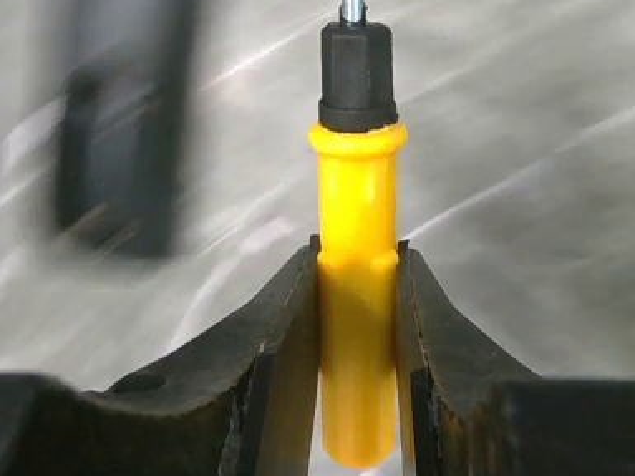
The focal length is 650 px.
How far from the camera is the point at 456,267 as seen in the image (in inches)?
8.81

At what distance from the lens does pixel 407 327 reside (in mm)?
98

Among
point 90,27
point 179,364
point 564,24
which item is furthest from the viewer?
point 90,27

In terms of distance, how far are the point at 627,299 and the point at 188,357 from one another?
17.9 centimetres

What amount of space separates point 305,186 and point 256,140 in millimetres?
23

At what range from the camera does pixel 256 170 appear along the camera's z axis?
0.223 metres

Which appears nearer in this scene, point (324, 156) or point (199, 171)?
point (324, 156)

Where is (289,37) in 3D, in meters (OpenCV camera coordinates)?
(-0.009, -0.064, 0.206)

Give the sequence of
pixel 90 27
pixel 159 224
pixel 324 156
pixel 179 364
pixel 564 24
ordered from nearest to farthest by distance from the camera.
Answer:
1. pixel 179 364
2. pixel 324 156
3. pixel 564 24
4. pixel 90 27
5. pixel 159 224

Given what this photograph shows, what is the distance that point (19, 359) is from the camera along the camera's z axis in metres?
0.263

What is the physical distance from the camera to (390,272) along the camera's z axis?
5.08 inches

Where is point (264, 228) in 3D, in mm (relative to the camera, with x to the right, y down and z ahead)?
(-18, -4, 230)

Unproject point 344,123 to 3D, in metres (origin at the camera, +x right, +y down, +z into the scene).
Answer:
(0.005, -0.021, 0.121)

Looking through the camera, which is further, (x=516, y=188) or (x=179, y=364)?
(x=516, y=188)

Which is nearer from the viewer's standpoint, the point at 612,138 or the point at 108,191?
the point at 612,138

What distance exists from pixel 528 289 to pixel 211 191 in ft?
0.375

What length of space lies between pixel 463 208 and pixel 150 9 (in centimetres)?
12.1

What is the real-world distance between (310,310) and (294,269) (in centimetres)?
2.2

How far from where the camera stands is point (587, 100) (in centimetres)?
19.8

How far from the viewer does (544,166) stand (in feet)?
0.680

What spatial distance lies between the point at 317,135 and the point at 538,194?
0.114 m

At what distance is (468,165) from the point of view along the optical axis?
0.692ft

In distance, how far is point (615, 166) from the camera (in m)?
0.203
